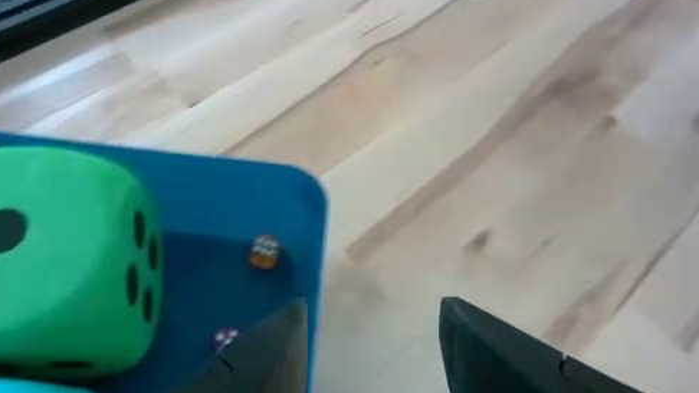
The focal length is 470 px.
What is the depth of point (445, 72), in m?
0.329
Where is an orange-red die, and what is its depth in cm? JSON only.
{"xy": [265, 249], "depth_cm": 24.5}
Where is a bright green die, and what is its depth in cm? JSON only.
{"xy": [16, 271], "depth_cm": 15.8}
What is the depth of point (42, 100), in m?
0.281
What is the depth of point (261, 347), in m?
0.078
